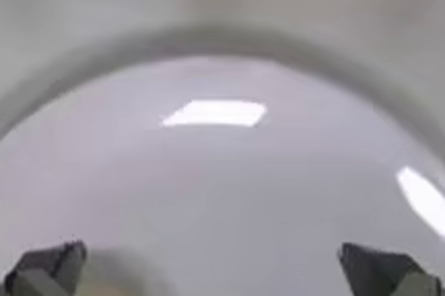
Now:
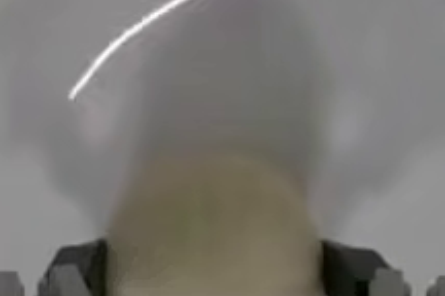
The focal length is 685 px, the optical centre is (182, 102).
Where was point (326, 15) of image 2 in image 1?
[212, 173]
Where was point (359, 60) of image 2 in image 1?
[235, 205]
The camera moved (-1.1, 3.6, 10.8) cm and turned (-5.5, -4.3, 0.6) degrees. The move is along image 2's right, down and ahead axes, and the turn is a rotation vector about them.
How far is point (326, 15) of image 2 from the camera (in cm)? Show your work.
Same point in image 1: (212, 173)
Lens distortion: small
Corrected for the turn = (212, 173) rotated by (5.5, 4.3, -0.6) degrees = (264, 107)
Shift in y = 107 - 15 = 92 px
Pixels from centre = 107 - 102 = 5 px
Depth = (focal length * move down - pixels from centre * move ahead) / shift = (685 * 3.6 - 5 * 10.8) / 92 = (2466 - 54) / 92 = 2412 / 92 = 26.2 cm
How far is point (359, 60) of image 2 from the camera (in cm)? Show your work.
Same point in image 1: (235, 205)
Lens distortion: small
Corrected for the turn = (235, 205) rotated by (5.5, 4.3, -0.6) degrees = (287, 138)
Shift in y = 138 - 60 = 78 px
Pixels from centre = 138 - 102 = 36 px
Depth = (focal length * move down - pixels from centre * move ahead) / shift = (685 * 3.6 - 36 * 10.8) / 78 = (2466 - 388.8) / 78 = 2077.2 / 78 = 26.6 cm
